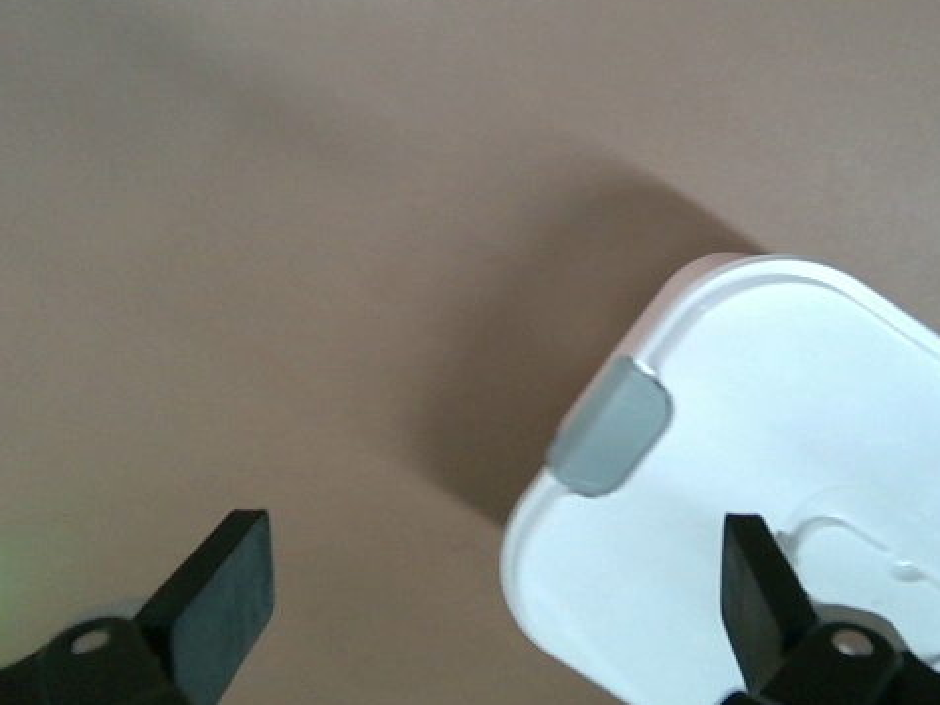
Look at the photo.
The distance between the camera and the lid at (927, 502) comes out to 35.8 cm.
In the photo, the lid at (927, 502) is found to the right of the gripper.
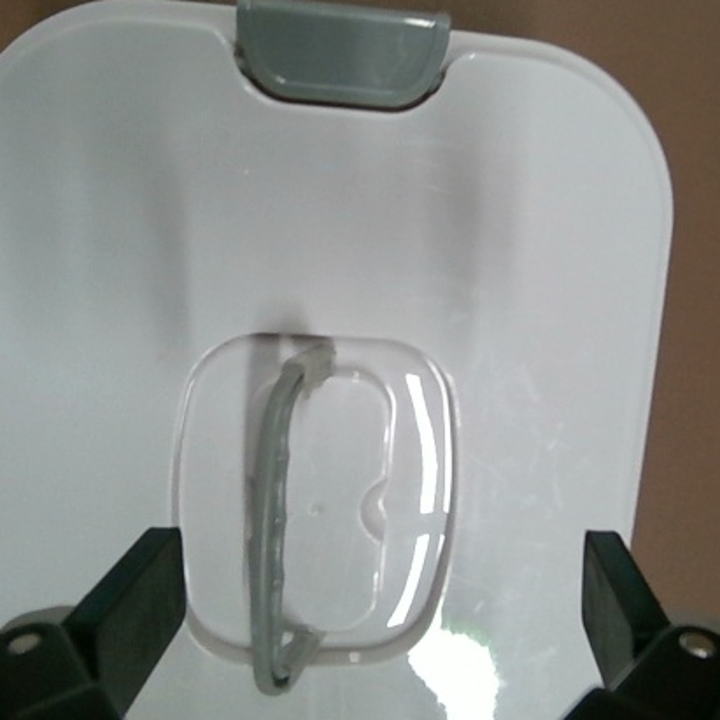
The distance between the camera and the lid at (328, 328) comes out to 22.7 cm.
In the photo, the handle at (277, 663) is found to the left of the gripper.
